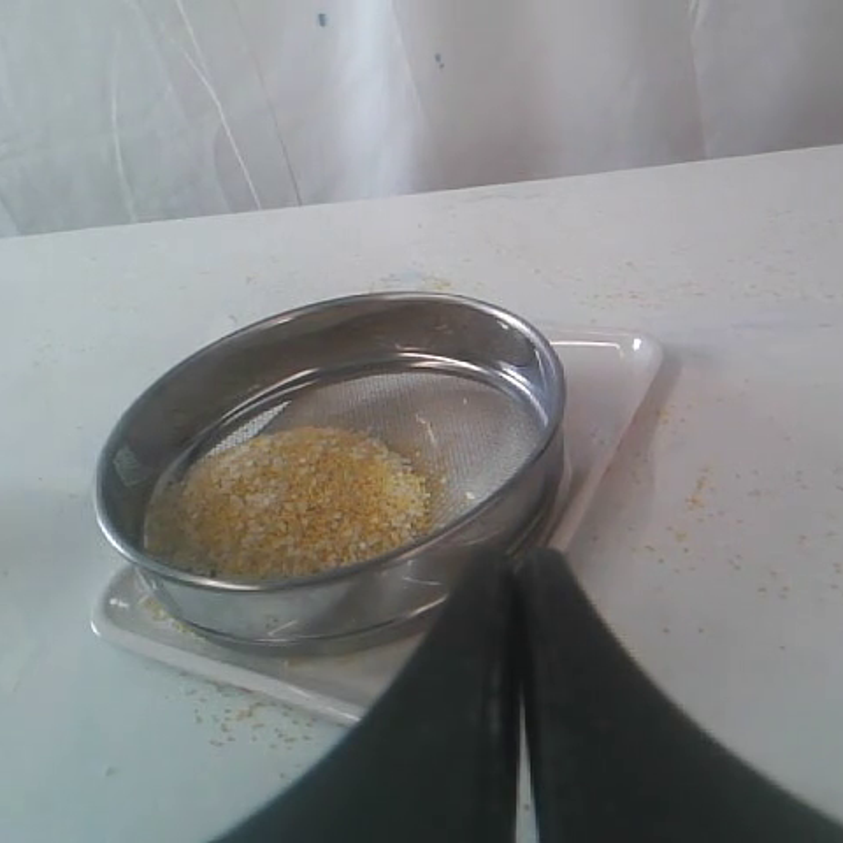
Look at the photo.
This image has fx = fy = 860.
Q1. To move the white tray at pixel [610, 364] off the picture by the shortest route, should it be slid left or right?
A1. Right.

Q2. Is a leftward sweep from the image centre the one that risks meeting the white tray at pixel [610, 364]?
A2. No.

